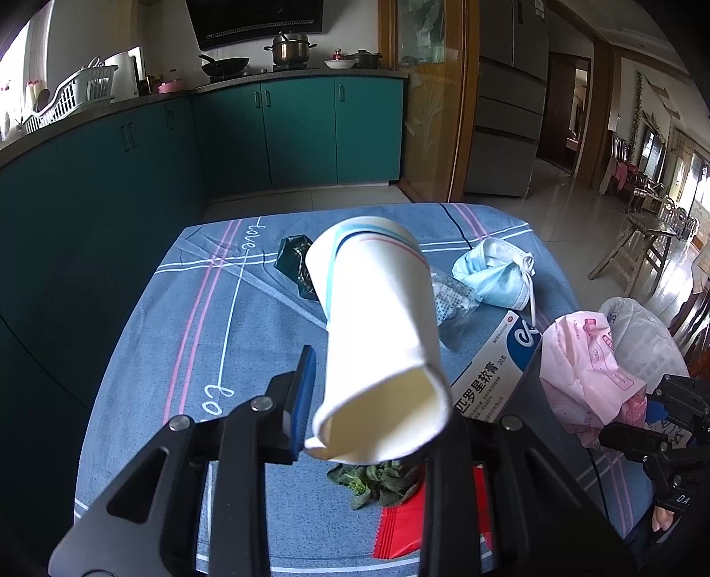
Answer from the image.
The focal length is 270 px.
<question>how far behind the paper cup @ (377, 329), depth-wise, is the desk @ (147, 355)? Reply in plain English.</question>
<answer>Seen from the camera, the desk @ (147, 355) lies further off than the paper cup @ (377, 329) by about 135 mm.</answer>
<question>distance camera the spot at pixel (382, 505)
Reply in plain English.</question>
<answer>The spot at pixel (382, 505) is at a depth of 118 mm.</answer>
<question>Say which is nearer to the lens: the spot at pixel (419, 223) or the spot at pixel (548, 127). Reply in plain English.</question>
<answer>Of the spot at pixel (419, 223) and the spot at pixel (548, 127), nearest the camera position is the spot at pixel (419, 223).</answer>
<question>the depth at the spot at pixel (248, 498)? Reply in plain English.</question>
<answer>In this image, the depth of the spot at pixel (248, 498) is roughly 44 mm.</answer>
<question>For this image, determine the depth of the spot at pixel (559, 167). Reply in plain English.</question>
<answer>The scene depth at the spot at pixel (559, 167) is 3106 mm.</answer>
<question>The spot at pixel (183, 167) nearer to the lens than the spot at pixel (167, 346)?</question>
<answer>no</answer>
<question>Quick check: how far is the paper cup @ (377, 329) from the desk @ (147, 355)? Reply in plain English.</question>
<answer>The actual distance between the paper cup @ (377, 329) and the desk @ (147, 355) is close to 247 mm.</answer>
